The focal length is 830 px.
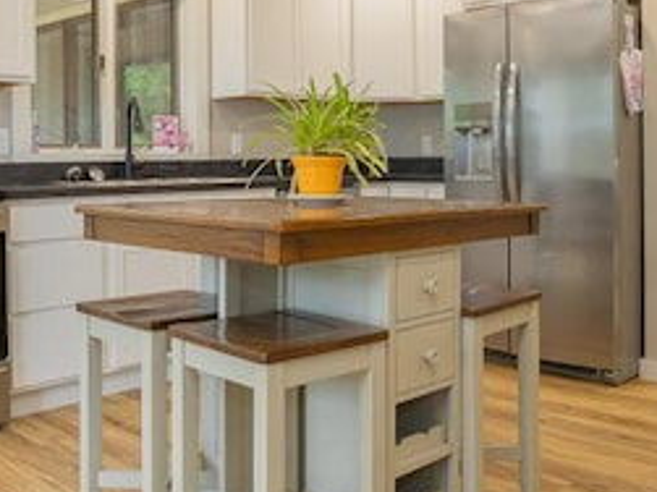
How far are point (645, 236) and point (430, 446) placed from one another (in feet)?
7.43

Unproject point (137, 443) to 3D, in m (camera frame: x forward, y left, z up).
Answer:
(3.26, 0.74, -0.75)

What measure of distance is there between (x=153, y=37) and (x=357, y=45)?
4.30ft

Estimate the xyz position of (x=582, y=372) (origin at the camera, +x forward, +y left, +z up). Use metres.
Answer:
(4.12, -1.22, -0.60)

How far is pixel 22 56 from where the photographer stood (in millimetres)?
3622

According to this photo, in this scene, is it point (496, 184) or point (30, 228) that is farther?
point (496, 184)

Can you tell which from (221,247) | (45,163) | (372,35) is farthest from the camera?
(372,35)

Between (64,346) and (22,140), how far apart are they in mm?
1059

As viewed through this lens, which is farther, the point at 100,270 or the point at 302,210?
the point at 100,270

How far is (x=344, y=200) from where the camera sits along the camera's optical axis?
2424 millimetres

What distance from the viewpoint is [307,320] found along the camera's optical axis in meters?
2.18

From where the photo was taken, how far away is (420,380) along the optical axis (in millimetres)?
2186

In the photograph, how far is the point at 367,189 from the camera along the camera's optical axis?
5.05 m

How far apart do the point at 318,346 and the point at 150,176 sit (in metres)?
2.84

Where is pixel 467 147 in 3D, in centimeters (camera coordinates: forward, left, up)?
(432, -72, 52)

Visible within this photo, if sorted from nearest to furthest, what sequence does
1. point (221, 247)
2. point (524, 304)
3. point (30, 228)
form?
1. point (221, 247)
2. point (524, 304)
3. point (30, 228)

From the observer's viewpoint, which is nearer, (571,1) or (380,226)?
(380,226)

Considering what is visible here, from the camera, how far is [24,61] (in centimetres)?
363

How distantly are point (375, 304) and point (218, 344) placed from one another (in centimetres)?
42

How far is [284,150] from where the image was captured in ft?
16.9

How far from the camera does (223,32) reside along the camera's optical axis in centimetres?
470

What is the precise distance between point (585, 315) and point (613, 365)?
25cm

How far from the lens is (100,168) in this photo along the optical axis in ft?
14.1
